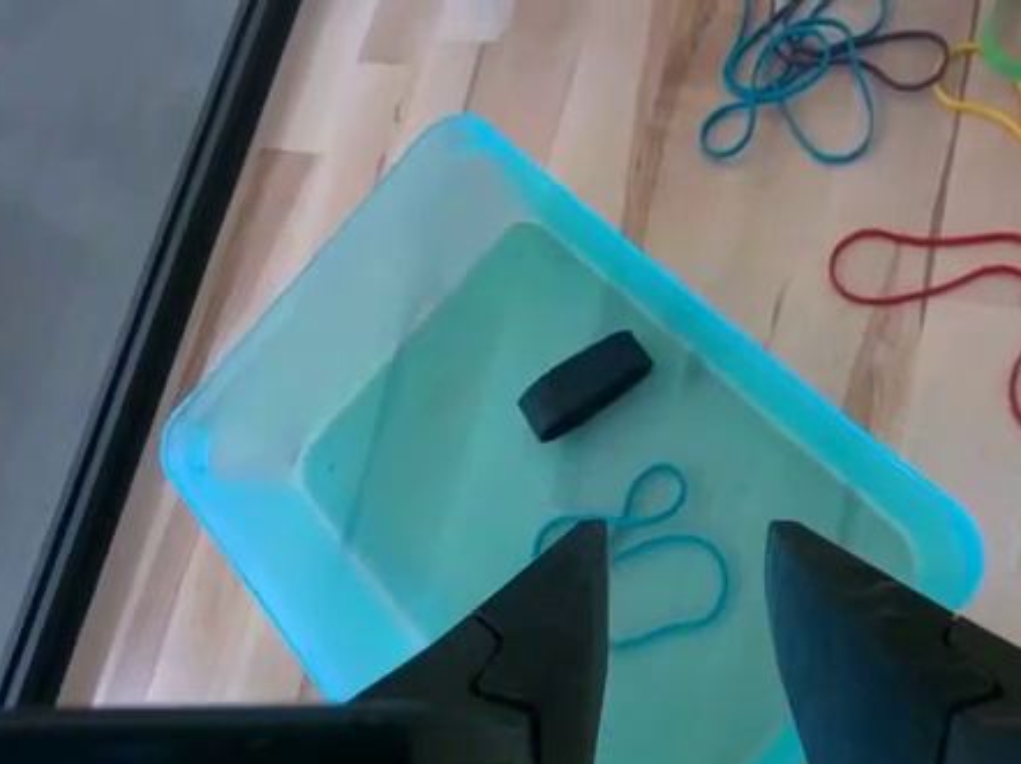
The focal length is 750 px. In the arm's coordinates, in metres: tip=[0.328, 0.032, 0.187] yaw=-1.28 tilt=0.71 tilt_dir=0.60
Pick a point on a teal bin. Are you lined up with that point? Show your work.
Teal bin: at (366, 474)
Spot straight below the gripper: (776, 625)
Offset right in the picture ~ -0.180 m
Offset up in the picture ~ 0.069 m
Picture right, in the arm's axes = (cos(yaw), sin(yaw)) = (cos(-1.28), sin(-1.28)) = (0.287, -0.958)
Picture up, in the arm's axes = (-sin(yaw), cos(yaw)) = (0.958, 0.287)
Move = offset right * picture right + offset up * picture up = -0.180 * (0.287, -0.958) + 0.069 * (0.958, 0.287) = (0.014, 0.192) m
Goal = tip + move = (0.328, 0.032) + (0.014, 0.192) = (0.342, 0.224) m
Length of the move = sqrt(0.014**2 + 0.192**2) = 0.193 m
Lined up (within 0.02 m)? 0.193 >= 0.02, so no
